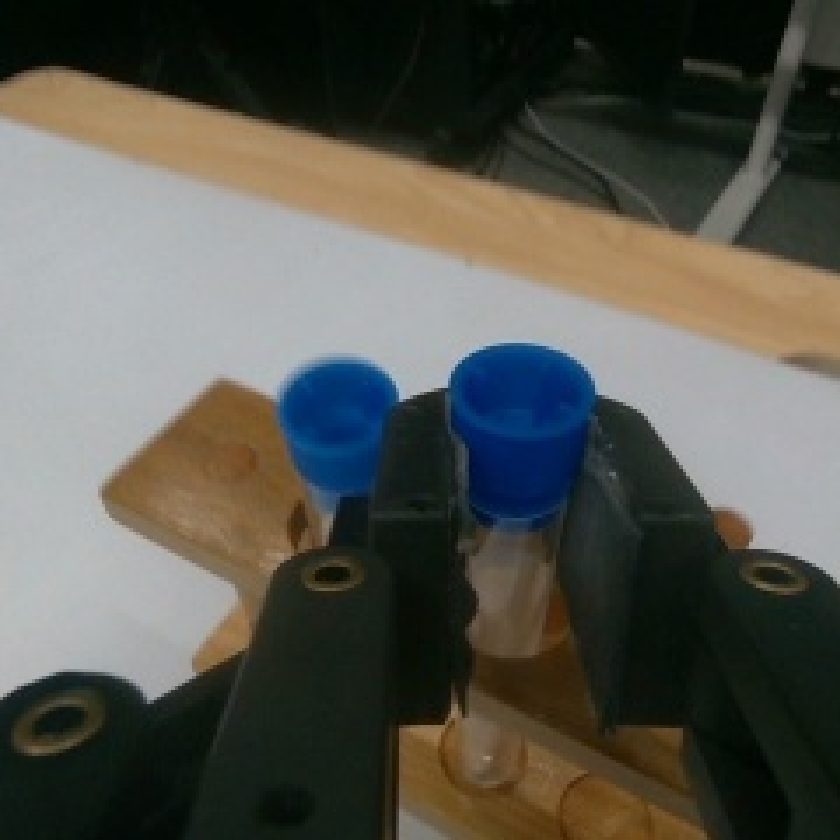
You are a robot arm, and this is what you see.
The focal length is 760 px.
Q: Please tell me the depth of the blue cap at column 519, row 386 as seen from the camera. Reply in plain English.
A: Relative to the camera, the blue cap at column 519, row 386 sits at a depth of 3.2 in.
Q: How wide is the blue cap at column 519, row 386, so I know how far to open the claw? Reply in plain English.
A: The real-world width of the blue cap at column 519, row 386 is close to 0.5 in.
